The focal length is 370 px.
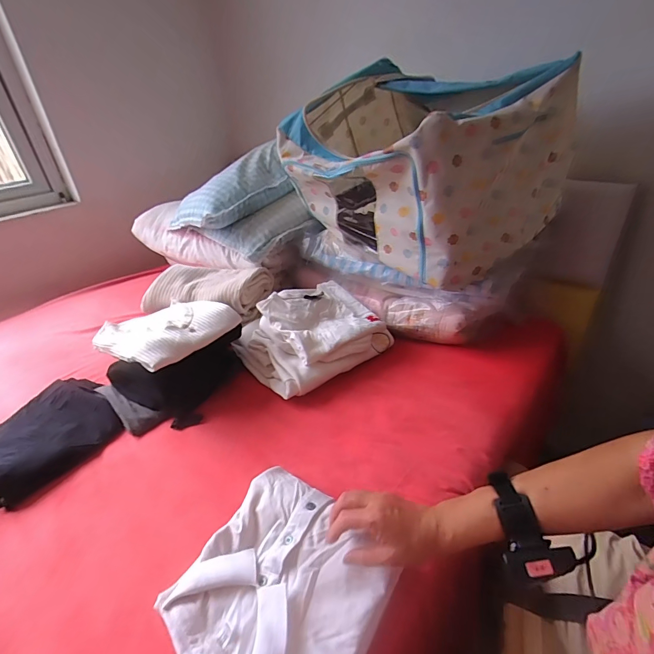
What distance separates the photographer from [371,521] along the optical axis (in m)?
0.423

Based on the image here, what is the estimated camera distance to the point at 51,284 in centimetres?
139.6

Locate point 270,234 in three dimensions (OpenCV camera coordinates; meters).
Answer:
(-0.151, -0.247, 0.989)

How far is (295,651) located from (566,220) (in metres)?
0.965

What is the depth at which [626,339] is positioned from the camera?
94.6cm

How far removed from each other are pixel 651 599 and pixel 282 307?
712mm

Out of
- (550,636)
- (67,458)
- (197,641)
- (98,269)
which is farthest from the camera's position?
(98,269)

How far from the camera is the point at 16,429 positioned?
70.0cm

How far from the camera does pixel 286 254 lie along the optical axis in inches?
42.65

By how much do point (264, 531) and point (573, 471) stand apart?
391 mm

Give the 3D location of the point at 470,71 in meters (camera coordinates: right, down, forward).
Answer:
(0.381, -0.681, 0.984)

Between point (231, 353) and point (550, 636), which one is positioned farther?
point (231, 353)

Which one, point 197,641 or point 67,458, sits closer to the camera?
point 197,641

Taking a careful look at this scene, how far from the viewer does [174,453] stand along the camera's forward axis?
679mm

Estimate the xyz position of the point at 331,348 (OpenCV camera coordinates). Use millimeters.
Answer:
(11, 47, 801)

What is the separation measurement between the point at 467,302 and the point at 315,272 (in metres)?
0.433

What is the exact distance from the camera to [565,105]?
807 mm

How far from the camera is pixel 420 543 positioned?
1.367 ft

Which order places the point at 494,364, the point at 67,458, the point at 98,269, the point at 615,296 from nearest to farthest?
the point at 67,458 → the point at 494,364 → the point at 615,296 → the point at 98,269

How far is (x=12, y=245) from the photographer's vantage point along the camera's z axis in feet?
4.124

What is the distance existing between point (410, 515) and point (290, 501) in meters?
0.179

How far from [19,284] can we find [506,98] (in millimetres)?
1594

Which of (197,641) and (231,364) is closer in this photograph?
(197,641)
